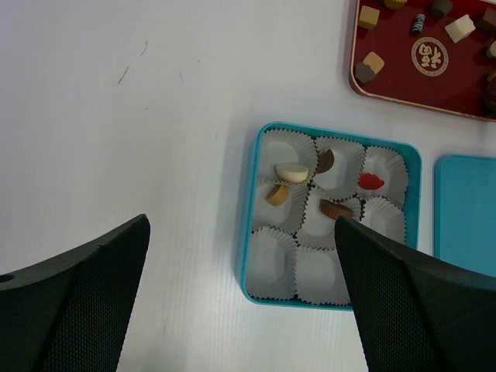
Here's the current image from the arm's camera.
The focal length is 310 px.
> Estimate the position of the vacant crinkled paper cup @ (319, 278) with respect to the gripper's fingertips: three numbers x, y, z in cm, camera axes x right, y down, z forward.
(8.6, 8.7, 20.3)
> what's the x/y/z offset of the gold emblem from the fingertips in cm? camera axes: x right, y down, z forward
(24.6, -19.7, 25.4)
